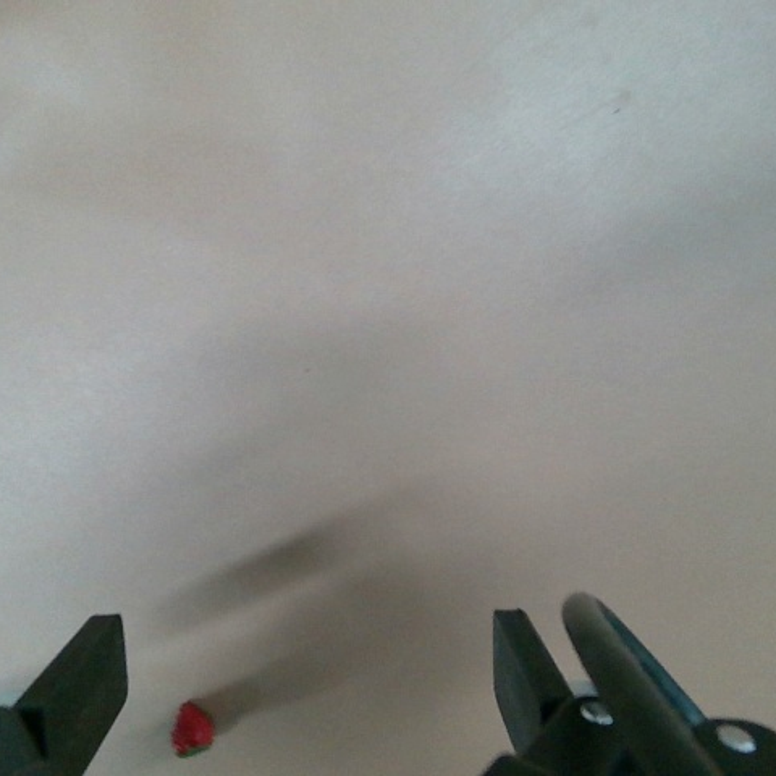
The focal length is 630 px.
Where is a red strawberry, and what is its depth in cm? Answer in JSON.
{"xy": [194, 726], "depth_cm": 48.5}
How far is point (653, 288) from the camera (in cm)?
38.8
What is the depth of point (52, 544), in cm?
47.1
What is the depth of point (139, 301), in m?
0.42
